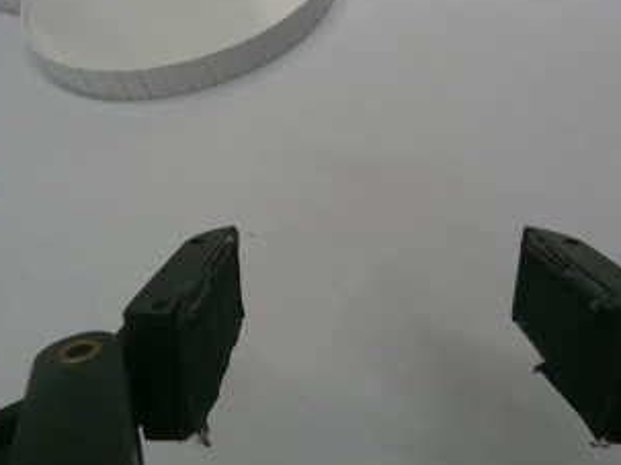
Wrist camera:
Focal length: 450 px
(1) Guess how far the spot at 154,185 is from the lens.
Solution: 18.1 centimeters
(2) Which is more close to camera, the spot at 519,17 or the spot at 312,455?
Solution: The spot at 312,455
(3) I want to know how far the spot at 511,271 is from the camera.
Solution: 13.8 centimeters
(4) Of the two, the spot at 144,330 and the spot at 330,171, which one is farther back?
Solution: The spot at 330,171
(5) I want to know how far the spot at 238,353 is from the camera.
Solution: 13.8 centimeters
